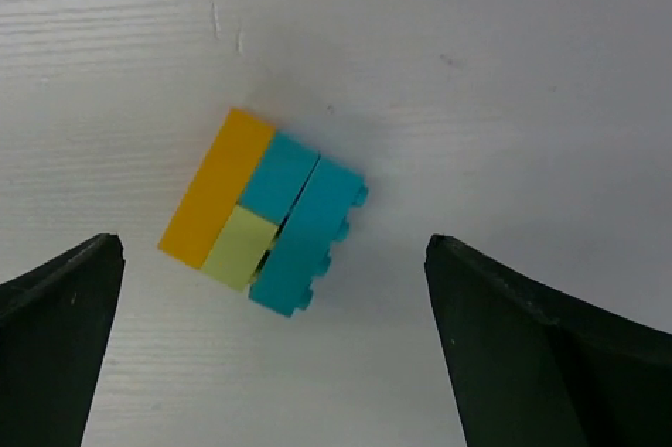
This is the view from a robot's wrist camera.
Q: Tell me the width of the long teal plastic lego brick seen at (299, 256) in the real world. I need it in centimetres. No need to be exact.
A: ~2cm
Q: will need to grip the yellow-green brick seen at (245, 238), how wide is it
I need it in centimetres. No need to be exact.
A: ~2cm
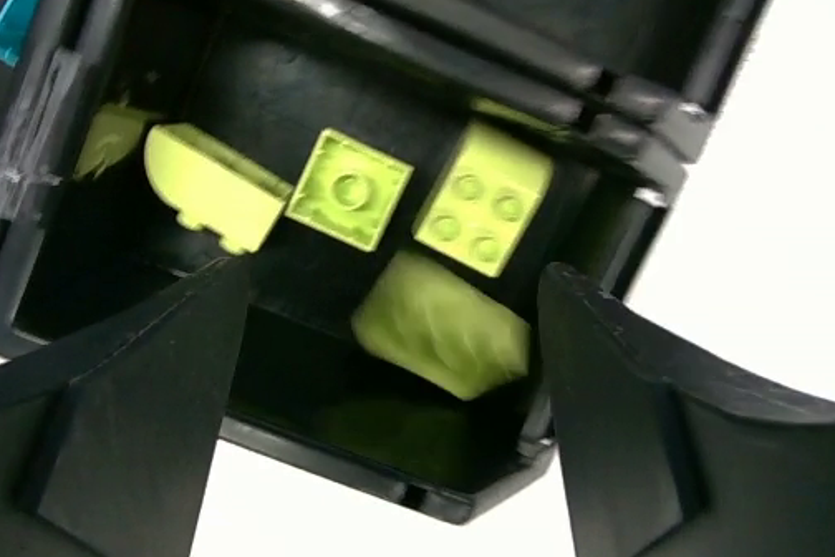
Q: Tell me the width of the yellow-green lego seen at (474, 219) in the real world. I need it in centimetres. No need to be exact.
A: ~3cm
